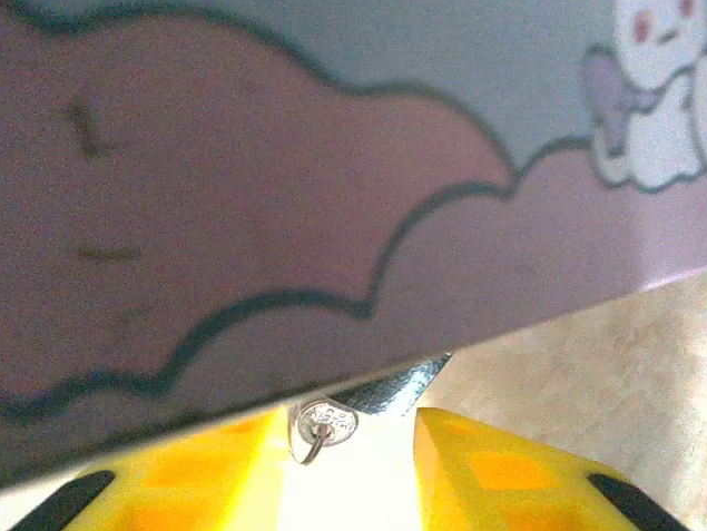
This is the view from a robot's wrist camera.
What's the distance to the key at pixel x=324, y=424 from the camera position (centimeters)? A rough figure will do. 12 cm.
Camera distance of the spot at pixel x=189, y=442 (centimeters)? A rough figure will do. 7 cm.
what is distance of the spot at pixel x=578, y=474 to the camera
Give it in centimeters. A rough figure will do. 6 cm.
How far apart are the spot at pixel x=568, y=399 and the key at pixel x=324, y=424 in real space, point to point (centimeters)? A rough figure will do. 11 cm.
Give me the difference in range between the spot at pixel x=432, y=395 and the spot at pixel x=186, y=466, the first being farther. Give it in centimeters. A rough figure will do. 7 cm.
